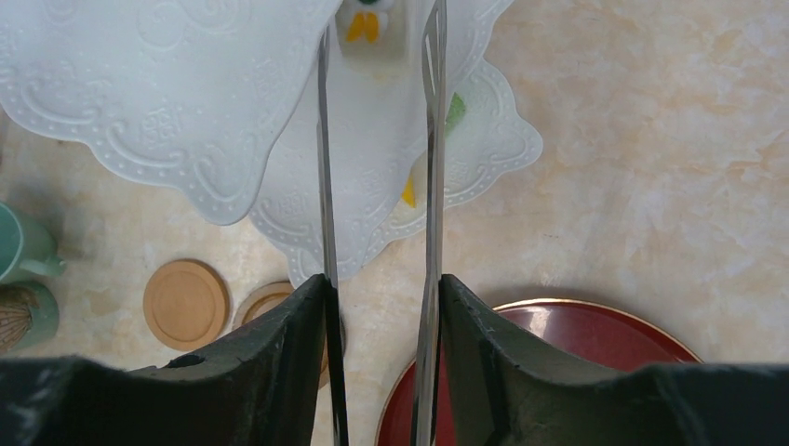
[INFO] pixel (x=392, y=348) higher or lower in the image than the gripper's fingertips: Lower.
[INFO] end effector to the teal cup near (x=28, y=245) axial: 14.0 cm.
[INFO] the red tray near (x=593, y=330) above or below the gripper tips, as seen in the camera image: Below.
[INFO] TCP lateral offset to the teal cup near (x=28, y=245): Left 32.9 cm.
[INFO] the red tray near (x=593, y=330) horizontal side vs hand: Right.
